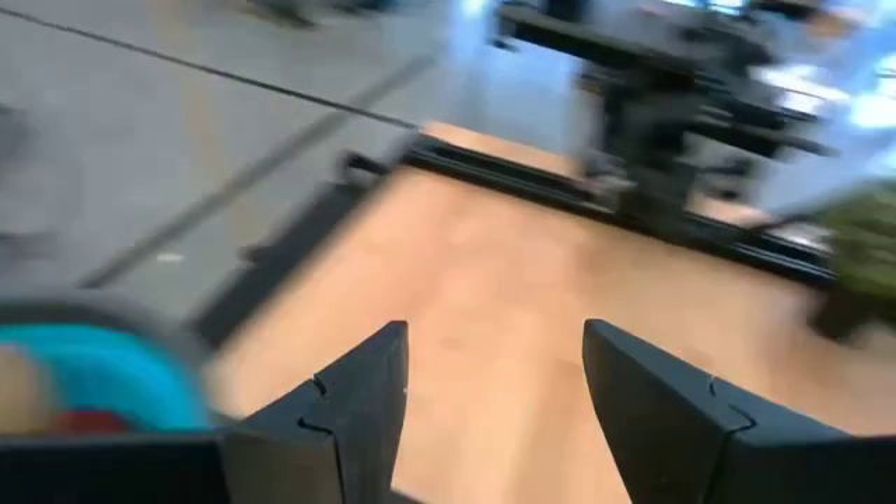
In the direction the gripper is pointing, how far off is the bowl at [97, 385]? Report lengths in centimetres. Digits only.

8.2

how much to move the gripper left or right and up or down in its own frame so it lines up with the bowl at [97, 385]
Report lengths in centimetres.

17.9 left, then 7.5 down

